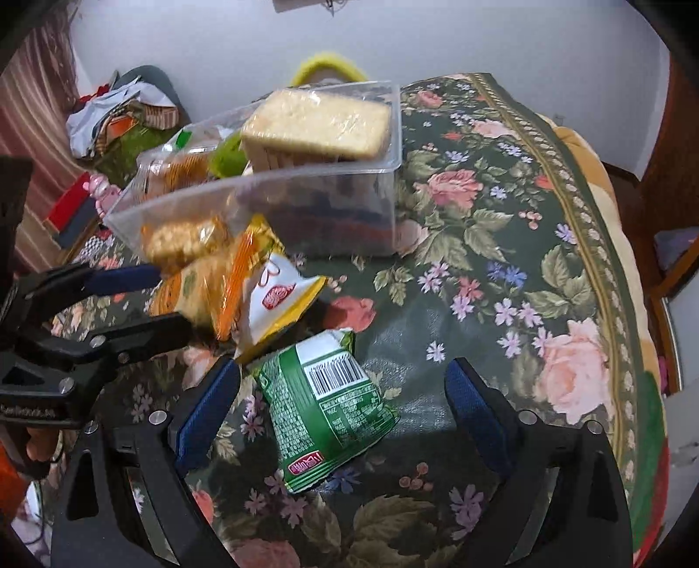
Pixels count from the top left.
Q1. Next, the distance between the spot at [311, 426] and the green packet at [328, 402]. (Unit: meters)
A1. 0.012 m

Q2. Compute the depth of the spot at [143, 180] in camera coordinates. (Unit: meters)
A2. 0.156 m

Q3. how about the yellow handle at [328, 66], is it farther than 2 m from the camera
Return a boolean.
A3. False

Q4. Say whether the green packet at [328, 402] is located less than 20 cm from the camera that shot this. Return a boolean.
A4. True

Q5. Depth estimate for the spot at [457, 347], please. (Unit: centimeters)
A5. 12.3 cm

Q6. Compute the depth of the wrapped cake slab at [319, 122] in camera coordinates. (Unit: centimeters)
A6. 11.7 cm

